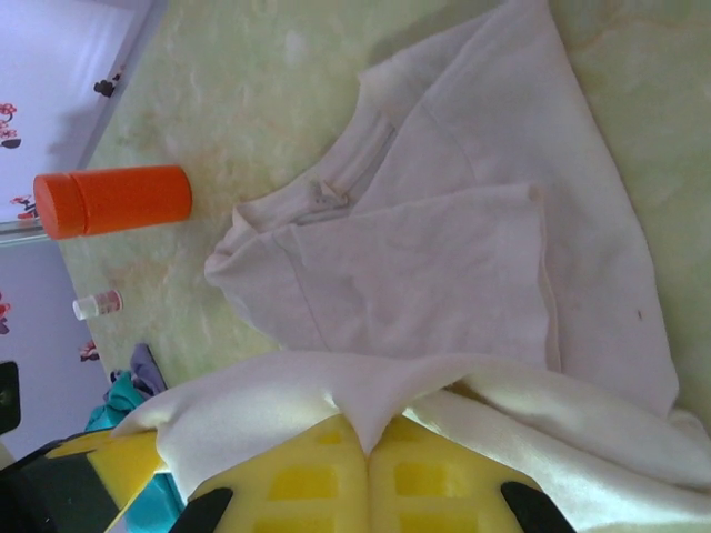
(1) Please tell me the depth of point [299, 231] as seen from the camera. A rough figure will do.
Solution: around 30 cm
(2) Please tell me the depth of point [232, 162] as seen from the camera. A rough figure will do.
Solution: around 34 cm
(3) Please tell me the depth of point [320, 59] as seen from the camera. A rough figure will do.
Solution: around 26 cm
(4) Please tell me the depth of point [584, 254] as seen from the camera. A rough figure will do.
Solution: around 19 cm
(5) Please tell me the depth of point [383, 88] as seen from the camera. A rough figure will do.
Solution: around 23 cm
